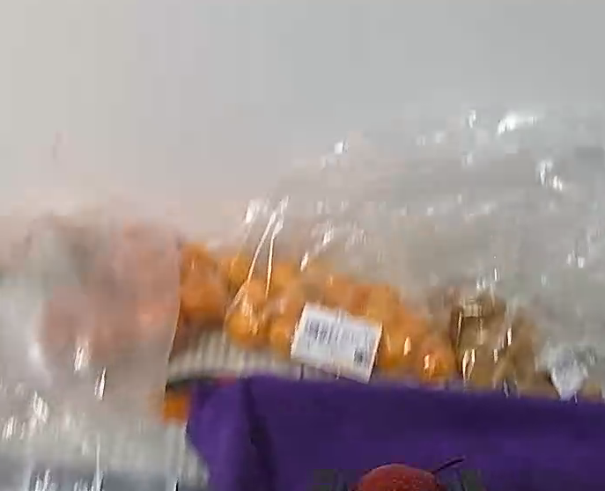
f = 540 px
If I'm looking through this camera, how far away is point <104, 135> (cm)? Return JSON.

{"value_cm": 40.1}

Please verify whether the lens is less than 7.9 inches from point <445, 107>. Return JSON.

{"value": false}

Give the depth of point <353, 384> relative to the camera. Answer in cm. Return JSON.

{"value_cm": 31.5}

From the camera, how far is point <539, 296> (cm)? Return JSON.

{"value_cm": 39.4}

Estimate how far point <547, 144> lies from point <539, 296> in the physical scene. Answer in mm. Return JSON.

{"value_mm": 126}

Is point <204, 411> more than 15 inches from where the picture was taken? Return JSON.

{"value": false}

